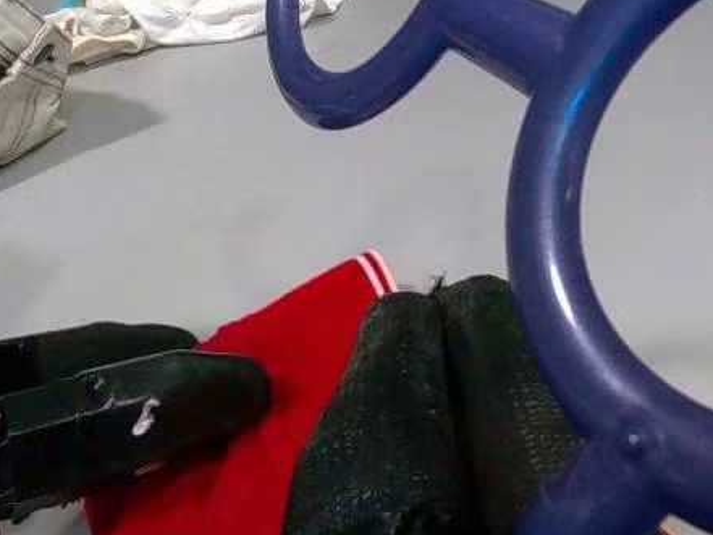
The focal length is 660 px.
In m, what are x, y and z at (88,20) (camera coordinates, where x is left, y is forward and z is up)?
(0.235, 0.574, 0.217)

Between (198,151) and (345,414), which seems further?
(198,151)

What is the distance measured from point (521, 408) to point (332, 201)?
10.65 inches

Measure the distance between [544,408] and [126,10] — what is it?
630mm

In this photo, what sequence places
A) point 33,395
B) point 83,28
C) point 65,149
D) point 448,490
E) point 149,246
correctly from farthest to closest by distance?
point 83,28 → point 65,149 → point 149,246 → point 33,395 → point 448,490

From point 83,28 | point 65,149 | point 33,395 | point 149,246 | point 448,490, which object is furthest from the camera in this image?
point 83,28

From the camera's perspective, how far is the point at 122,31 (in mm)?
573

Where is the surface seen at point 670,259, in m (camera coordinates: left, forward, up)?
(-0.127, 0.258, 0.003)

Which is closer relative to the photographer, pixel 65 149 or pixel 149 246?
pixel 149 246

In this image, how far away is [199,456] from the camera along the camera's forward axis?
188 mm

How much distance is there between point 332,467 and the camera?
0.06 metres

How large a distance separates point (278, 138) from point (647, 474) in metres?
0.36

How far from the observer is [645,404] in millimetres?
57

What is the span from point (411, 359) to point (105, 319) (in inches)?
9.32

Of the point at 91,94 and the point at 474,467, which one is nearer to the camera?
the point at 474,467

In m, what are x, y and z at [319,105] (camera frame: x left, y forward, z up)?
(0.005, 0.082, 0.020)

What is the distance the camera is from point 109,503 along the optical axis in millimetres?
188

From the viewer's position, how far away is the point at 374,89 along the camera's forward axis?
7.5cm

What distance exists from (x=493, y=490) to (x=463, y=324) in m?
0.02

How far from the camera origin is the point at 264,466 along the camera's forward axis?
0.591 feet

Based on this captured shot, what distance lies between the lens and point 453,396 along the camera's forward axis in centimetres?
7.1

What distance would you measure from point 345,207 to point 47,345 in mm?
158

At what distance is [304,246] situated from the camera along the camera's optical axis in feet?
0.98
